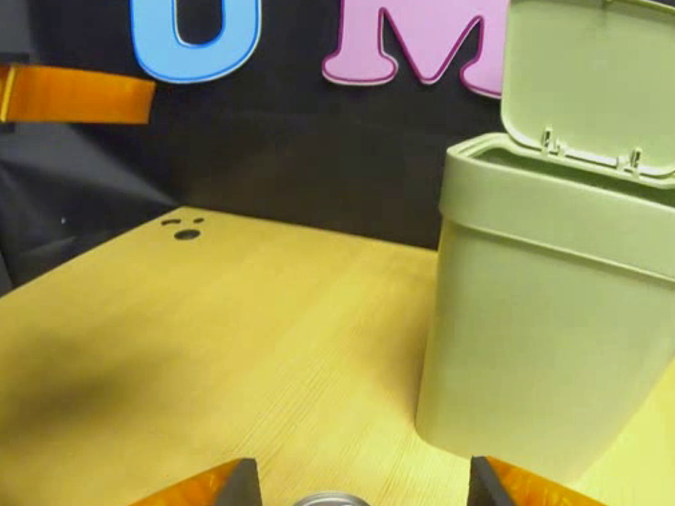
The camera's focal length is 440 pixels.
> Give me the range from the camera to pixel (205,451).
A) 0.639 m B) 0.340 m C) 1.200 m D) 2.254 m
B
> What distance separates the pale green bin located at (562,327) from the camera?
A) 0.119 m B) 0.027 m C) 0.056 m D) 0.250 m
D
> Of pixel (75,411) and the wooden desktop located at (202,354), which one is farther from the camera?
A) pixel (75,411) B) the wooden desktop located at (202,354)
B
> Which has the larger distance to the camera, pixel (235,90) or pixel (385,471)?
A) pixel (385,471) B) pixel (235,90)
B
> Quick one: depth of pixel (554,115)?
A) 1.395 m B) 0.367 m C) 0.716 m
B
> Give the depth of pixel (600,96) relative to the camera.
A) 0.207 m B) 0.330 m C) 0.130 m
B
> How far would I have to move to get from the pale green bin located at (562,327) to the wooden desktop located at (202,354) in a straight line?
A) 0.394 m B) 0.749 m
A
